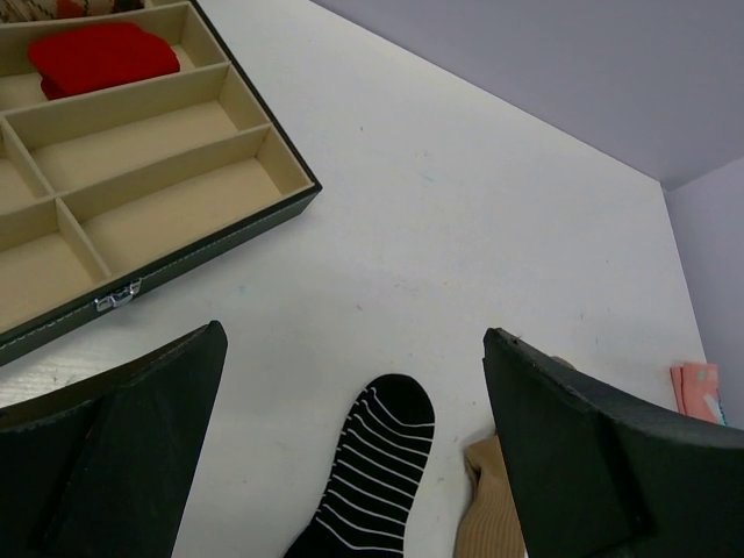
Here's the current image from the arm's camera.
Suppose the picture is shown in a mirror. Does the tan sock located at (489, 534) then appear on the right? No.
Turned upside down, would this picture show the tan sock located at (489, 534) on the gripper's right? No.
